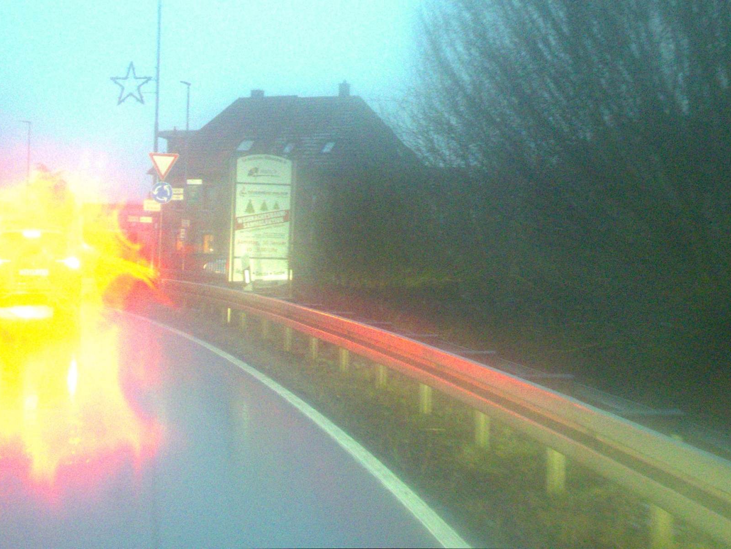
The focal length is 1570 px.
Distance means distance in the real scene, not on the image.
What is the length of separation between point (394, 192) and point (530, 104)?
8.76 m

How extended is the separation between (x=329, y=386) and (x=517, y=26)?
13.2 feet

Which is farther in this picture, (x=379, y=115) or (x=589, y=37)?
(x=379, y=115)

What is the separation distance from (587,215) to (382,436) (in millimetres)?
3466

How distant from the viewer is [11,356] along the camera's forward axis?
28038mm

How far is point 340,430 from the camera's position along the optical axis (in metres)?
12.6

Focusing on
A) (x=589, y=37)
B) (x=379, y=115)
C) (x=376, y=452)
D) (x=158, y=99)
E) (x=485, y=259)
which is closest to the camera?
(x=376, y=452)

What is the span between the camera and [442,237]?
74.4ft

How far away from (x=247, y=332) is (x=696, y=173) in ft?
31.2

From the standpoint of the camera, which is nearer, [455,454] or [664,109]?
[455,454]

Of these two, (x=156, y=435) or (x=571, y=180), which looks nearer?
(x=571, y=180)

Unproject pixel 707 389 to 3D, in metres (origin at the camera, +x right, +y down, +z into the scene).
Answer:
(3.37, 1.13, 15.44)

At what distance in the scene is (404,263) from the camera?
23.7 metres

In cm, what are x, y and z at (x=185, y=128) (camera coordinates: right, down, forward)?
(-486, -390, 4225)

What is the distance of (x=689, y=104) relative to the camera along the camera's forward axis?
1518 cm

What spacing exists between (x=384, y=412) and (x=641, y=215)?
2.95 metres

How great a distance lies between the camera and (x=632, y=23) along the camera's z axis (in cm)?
1497

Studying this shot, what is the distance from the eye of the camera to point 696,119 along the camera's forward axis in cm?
1508

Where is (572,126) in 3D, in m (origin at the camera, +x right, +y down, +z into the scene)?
(1.97, -1.41, 14.96)

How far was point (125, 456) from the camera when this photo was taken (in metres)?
42.2

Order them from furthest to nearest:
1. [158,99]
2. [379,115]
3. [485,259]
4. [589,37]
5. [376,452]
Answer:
[158,99]
[379,115]
[485,259]
[589,37]
[376,452]

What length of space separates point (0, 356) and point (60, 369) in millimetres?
1073

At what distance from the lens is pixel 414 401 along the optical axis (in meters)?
14.7
